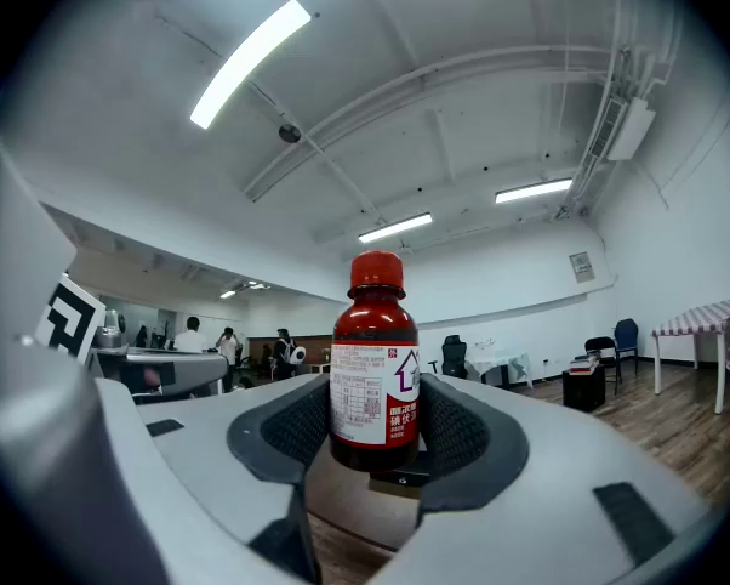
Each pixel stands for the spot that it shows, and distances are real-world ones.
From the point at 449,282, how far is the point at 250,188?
4.262 meters

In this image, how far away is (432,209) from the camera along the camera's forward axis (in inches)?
128.69

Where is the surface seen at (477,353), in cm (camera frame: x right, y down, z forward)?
(180.9, 101.1, 261.5)

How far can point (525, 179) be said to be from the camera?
2.258 meters

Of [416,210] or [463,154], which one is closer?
[463,154]

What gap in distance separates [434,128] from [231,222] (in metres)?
3.226

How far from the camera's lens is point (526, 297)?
289.9 cm

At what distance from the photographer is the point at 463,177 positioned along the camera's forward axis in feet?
8.307

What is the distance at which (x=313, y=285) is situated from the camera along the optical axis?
3.807 metres

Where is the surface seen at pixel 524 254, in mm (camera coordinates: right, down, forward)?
(3304, -781, 3011)

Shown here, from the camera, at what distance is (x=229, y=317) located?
6.846 m

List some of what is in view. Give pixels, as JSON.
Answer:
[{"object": "bottle", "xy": [375, 370]}]

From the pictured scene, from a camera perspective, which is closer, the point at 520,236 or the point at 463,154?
the point at 463,154

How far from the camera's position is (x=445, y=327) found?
3.728 m

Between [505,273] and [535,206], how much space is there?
1.573 m

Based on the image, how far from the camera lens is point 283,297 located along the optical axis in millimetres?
6588

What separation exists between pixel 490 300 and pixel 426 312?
140.0cm
